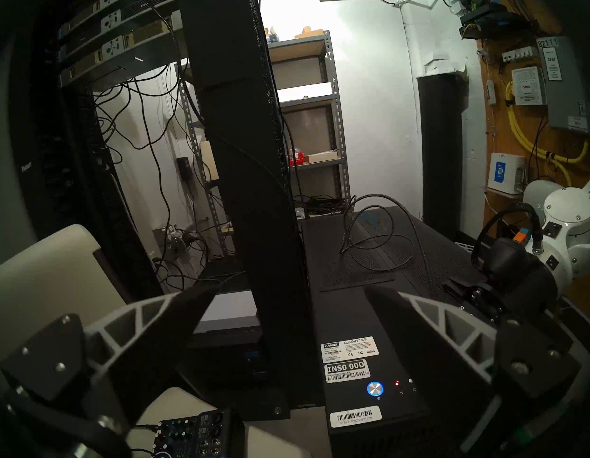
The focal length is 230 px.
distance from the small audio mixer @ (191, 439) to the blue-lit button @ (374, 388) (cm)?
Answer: Roughly 35.4 centimetres
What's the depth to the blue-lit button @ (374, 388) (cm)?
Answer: Roughly 23.0 centimetres
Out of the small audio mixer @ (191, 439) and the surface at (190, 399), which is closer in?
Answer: The small audio mixer @ (191, 439)
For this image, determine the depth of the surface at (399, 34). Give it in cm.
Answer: Roughly 144.0 centimetres
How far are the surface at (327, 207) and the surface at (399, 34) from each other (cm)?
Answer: Roughly 138.9 centimetres
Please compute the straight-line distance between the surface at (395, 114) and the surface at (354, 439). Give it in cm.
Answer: Roughly 192.8 centimetres
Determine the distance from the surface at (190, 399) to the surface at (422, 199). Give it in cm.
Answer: Roughly 203.1 centimetres
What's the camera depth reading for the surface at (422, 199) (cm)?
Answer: Roughly 188.1 centimetres
